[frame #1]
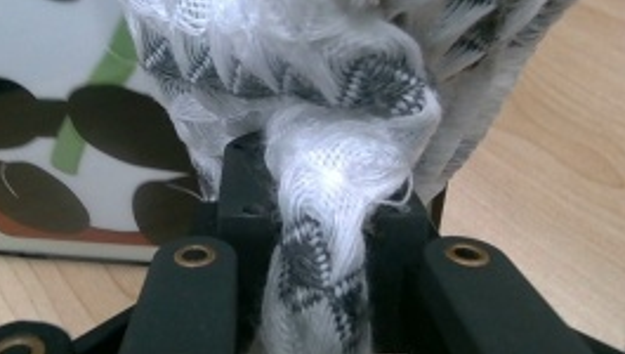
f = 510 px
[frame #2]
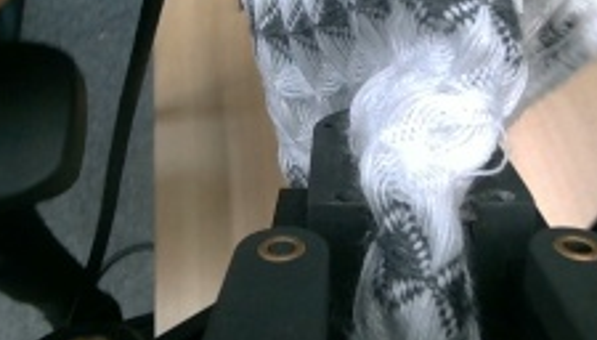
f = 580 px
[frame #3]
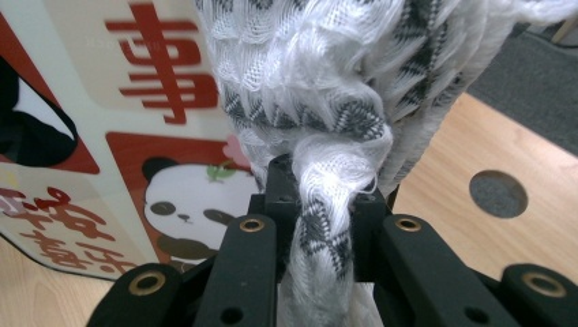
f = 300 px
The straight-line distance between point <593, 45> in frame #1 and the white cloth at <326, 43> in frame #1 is 7 inches.
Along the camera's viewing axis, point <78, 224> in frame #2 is 43 inches out.
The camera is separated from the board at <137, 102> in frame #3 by 5 inches.
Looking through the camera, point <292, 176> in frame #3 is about 3 inches away.
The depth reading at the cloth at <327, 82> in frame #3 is 3 inches.
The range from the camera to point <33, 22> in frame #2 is 52 inches.
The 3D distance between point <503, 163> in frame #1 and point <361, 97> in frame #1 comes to 5 inches.
